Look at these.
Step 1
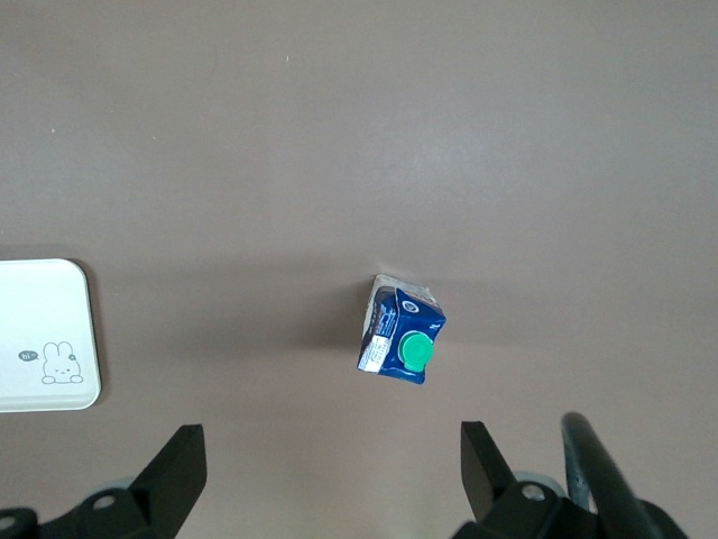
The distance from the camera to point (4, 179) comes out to 59.0 cm.
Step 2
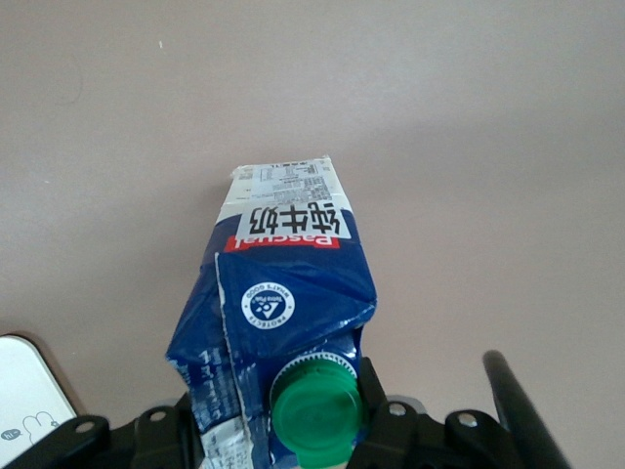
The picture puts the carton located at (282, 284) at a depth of 13.4 cm.
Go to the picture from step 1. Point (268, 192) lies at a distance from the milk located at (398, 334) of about 29.0 cm.
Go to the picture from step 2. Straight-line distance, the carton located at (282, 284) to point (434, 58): 36.7 cm.
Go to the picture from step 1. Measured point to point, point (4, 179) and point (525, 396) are 79.2 cm apart.
